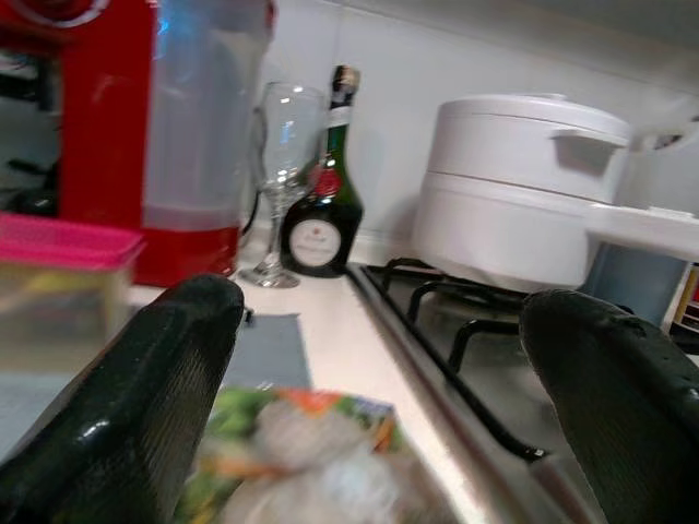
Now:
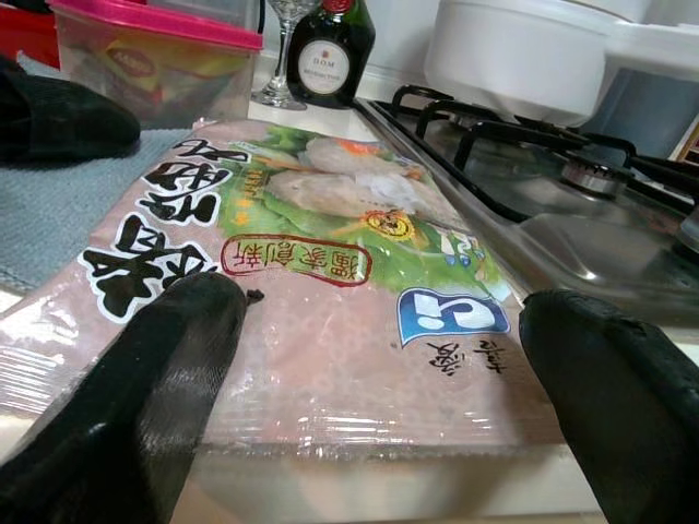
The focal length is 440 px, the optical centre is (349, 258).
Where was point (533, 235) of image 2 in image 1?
[544, 485]
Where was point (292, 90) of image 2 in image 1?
[285, 262]
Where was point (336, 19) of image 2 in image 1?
[326, 200]
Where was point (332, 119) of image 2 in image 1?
[325, 293]
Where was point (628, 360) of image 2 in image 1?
on the gripper
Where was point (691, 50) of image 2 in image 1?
[665, 232]
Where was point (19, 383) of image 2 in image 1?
out of view
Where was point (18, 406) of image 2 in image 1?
out of view
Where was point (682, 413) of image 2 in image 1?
on the gripper
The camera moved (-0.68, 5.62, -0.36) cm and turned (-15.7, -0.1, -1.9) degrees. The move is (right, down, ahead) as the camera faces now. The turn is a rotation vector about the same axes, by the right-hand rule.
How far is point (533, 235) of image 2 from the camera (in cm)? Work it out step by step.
Same point in image 1: (544, 485)
Lens distortion: small
With the camera's turn undone = (544, 485) rotated by (15.7, 0.1, 1.9) degrees = (521, 354)
Parallax in y = 354 - 235 = 119 px
Pixels from centre = 354 - 258 = 96 px
Depth = (focal length · move down - pixels from centre · move ahead) / parallax = (440 · 5.62 - 96 · (-0.36)) / 119 = (2472.8 - (-34.56)) / 119 = 2507.36 / 119 = 21.1 cm
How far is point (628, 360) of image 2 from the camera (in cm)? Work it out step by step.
Same point in image 1: it moves with the camera, so can't triangulate
Estimated depth ≈ 6.7 cm
